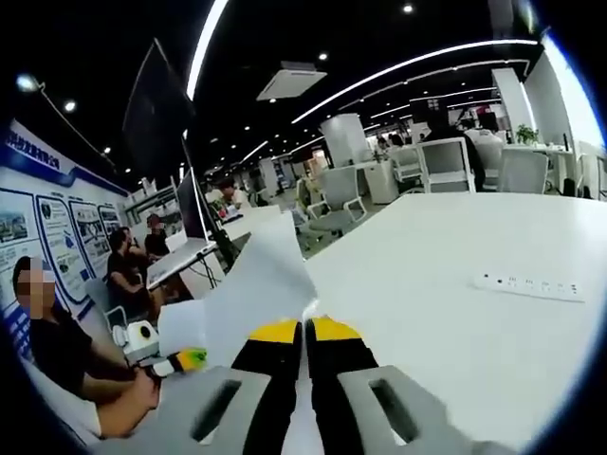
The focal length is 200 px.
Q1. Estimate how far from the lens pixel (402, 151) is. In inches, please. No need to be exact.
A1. 116 inches

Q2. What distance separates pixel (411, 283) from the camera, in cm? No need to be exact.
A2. 34 centimeters

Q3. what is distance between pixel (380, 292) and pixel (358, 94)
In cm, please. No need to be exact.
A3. 588 centimeters

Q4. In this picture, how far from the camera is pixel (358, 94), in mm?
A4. 4502 millimeters

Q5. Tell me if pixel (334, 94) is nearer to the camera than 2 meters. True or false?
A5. false

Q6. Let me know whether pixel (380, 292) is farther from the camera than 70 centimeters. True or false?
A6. false

